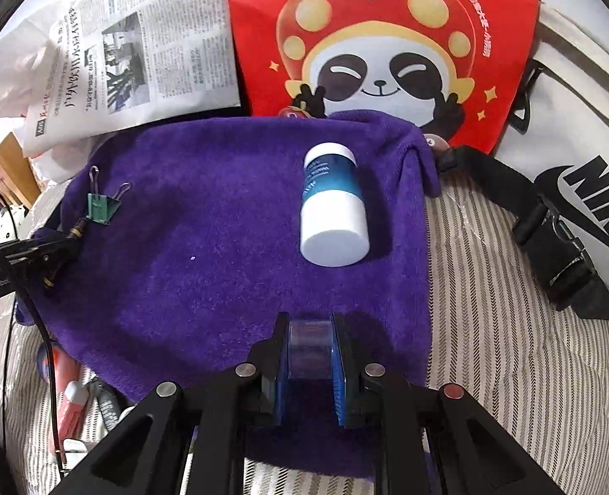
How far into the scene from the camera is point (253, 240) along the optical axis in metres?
0.164

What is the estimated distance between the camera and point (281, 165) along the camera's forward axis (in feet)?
0.658

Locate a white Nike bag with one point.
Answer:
(586, 171)

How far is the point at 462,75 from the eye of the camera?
0.131 m

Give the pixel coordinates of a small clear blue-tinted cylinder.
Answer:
(310,349)

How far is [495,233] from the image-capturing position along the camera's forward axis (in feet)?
0.526

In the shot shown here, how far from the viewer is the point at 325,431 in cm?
9.6

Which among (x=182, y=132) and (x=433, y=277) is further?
(x=182, y=132)

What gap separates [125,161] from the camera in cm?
22.8

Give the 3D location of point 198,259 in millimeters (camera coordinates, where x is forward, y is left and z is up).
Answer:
(160, 69, -7)

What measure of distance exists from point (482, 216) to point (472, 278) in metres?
0.063

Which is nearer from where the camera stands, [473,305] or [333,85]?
[473,305]

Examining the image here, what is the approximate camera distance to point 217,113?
20.8 cm

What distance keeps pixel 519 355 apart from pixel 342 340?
4.91 inches

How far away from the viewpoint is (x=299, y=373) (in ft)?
0.339

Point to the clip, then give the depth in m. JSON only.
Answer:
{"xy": [102, 207], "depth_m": 0.184}

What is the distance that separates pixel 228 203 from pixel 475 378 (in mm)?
201

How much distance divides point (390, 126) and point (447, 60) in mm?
72

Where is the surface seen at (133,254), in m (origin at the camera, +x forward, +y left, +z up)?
(0.167, 0.131, -0.004)

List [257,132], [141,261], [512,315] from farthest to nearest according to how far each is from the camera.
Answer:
[257,132] > [141,261] > [512,315]
